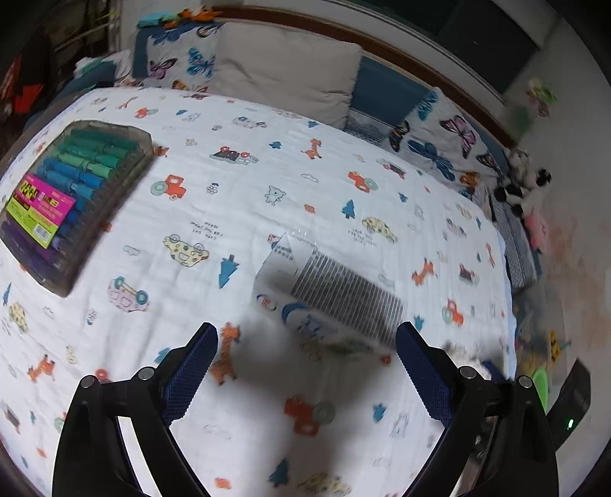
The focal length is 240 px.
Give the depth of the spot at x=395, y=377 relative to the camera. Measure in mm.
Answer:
200
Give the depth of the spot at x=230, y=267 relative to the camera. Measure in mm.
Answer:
205
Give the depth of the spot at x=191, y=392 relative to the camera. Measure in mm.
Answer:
76
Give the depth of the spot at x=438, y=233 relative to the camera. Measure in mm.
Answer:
315
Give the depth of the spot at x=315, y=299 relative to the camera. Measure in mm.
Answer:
145
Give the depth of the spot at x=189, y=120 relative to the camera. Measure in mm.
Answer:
278
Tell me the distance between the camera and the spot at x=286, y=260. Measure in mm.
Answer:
152
